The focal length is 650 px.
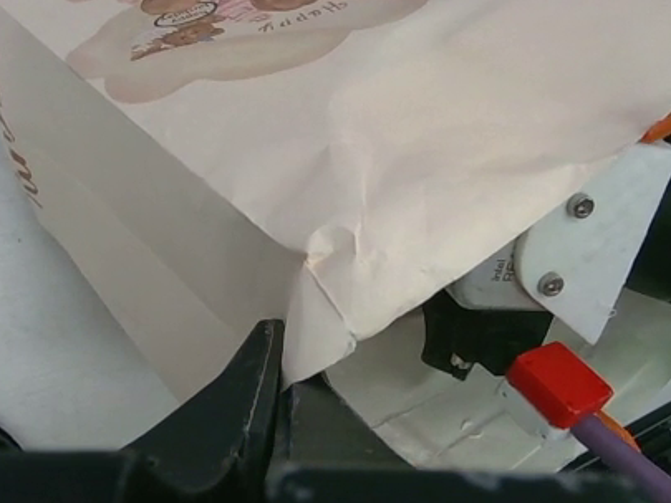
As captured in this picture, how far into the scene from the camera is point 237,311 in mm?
138

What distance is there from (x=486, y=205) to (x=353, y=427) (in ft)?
0.166

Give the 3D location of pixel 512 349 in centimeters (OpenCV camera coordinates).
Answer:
(4.2, 2.4, 15.8)

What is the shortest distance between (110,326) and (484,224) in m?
0.275

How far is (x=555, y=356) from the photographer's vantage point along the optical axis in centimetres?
14.5

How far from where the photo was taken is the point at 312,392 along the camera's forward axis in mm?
100

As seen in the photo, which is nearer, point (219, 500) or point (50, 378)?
point (219, 500)

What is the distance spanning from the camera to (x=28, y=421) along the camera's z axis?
1.038 ft

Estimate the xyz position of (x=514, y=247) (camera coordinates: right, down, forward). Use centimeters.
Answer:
(3.9, -0.1, 14.4)

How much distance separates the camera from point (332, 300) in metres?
0.109

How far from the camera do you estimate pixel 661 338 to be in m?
0.238

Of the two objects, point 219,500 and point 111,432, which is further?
point 111,432

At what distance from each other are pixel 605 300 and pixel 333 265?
7.9 centimetres

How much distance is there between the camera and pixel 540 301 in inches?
5.90

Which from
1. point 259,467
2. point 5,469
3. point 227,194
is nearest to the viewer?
point 5,469

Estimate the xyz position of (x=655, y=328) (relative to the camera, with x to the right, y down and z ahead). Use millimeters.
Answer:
(115, 28, 238)

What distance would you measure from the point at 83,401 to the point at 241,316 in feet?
0.764

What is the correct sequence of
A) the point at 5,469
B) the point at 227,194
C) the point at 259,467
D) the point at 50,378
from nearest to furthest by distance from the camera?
1. the point at 5,469
2. the point at 259,467
3. the point at 227,194
4. the point at 50,378

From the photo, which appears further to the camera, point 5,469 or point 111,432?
point 111,432

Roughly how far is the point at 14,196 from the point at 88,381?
0.338ft

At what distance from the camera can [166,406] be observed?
355 millimetres

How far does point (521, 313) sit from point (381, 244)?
6.1cm

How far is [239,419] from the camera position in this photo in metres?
0.089
